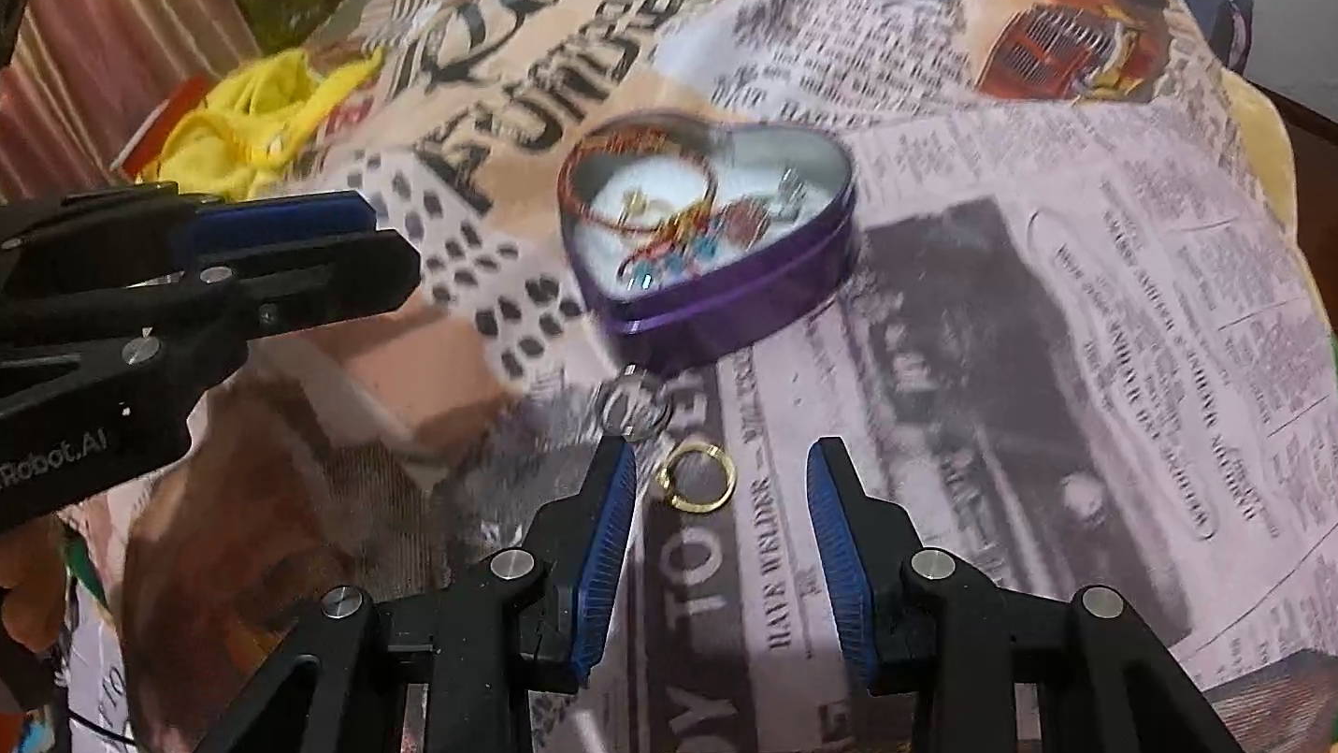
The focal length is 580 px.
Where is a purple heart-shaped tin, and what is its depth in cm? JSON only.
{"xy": [733, 304], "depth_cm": 16.1}
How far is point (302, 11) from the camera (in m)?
1.10
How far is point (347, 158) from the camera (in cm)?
19.9
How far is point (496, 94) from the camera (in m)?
0.26
